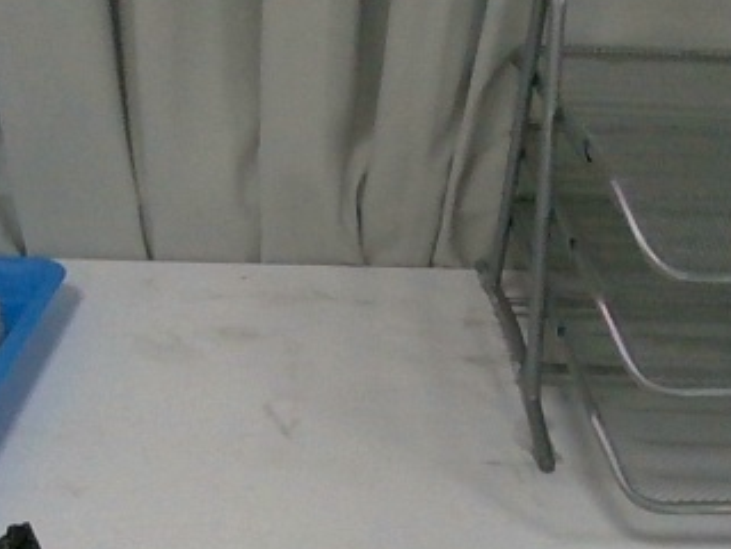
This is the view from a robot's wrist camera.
Tell me whether the spot at pixel (679, 271) is closer to the camera than the spot at pixel (113, 303).
(A) No
(B) Yes
=> B
Tell me whether the spot at pixel (206, 181) is closer to the camera than the spot at pixel (53, 360).
(A) Yes
(B) No
=> B
Tell me whether the spot at pixel (537, 474) is closer to the camera than the spot at pixel (339, 44).
(A) No
(B) Yes
=> B
distance camera the spot at pixel (53, 303)
(A) 98 centimeters
(B) 139 centimeters
(C) 49 centimeters
(D) 70 centimeters
=> D
What is the direct line distance between the spot at pixel (113, 303) and the spot at pixel (53, 360)?
(A) 4 centimeters
(B) 6 centimeters
(C) 9 centimeters
=> C
